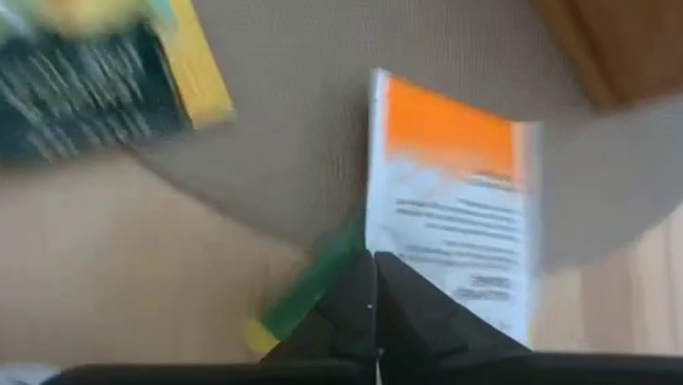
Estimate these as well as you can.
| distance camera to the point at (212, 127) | 11.6 cm |
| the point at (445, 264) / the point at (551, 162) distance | 6.3 cm |
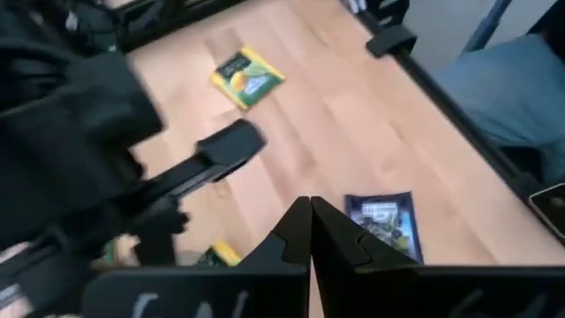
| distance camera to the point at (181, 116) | 34.4 cm |
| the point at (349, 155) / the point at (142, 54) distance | 31.3 cm |
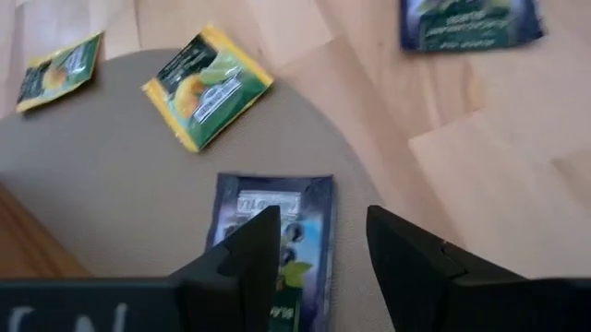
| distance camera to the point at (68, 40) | 26.2 cm |
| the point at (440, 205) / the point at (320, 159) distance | 5.9 cm |
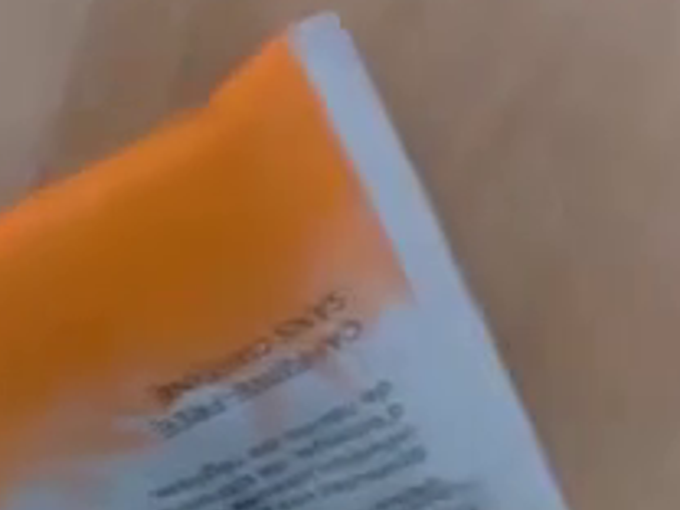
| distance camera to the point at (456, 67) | 7.5 cm |
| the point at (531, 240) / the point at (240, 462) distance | 2.8 cm |
